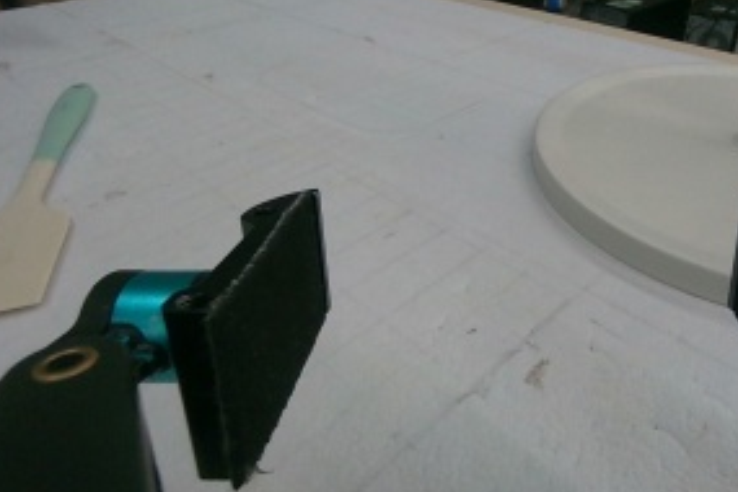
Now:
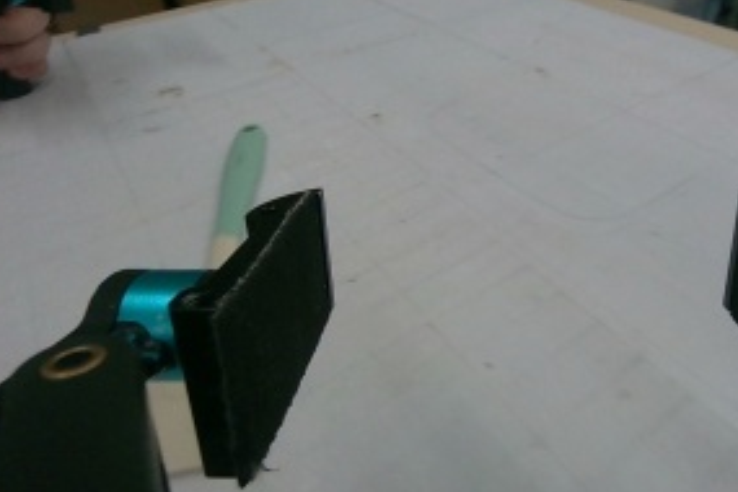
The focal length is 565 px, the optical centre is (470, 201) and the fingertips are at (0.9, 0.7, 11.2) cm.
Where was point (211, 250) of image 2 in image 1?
[25, 175]
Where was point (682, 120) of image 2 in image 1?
[483, 66]
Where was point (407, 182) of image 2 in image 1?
[231, 118]
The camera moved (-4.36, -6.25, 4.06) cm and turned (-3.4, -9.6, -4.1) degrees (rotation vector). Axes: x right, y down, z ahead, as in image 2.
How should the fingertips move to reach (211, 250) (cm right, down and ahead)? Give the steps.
In image 1: (25, 175)
Lens distortion: small
Without the rotation = (25, 175) rotated by (3.4, 9.6, 4.1) degrees = (163, 120)
Disparity in y = 120 - 250 = -130 px
Pixels from centre = 120 - 201 = -81 px
Depth = (focal length × move down - pixels from centre × move ahead) / disparity = (565 × (-6.25) - (-81) × 4.06) / (-130) = (-3531.25 - (-328.86)) / (-130) = -3202.39 / (-130) = 24.6 cm
Right of the camera = (x - centre x) × depth / focal length = (211 - 470) × 24.6 / 565 = -11.3 cm
Down from the camera = (y - centre y) × depth / focal length = (250 - 201) × 24.6 / 565 = 2.1 cm
Offset = (right, down, depth) - fingertips = (-11.3, 2.1, 24.6) - (0.9, 0.7, 11.2) = (-12.2, 1.4, 13.4) cm
Is that point where the fingertips would close? no
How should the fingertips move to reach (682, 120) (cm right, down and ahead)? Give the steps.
In image 1: (483, 66)
Lens distortion: small
Without the rotation = (483, 66) rotated by (3.4, 9.6, 4.1) degrees = (591, 32)
Disparity in x = 591 - 682 = -91 px
Pixels from centre = 591 - 470 = 121 px
Depth = (focal length × move right - pixels from centre × move ahead) / disparity = (565 × (-4.36) - 121 × 4.06) / (-91) = (-2463.4 - 491.26) / (-91) = -2954.66 / (-91) = 32.5 cm
Right of the camera = (x - centre x) × depth / focal length = (682 - 470) × 32.5 / 565 = 12.2 cm
Down from the camera = (y - centre y) × depth / focal length = (120 - 201) × 32.5 / 565 = -4.7 cm
Offset = (right, down, depth) - fingertips = (12.2, -4.7, 32.5) - (0.9, 0.7, 11.2) = (11.3, -5.4, 21.3) cm
Is that point where the fingertips would close? no
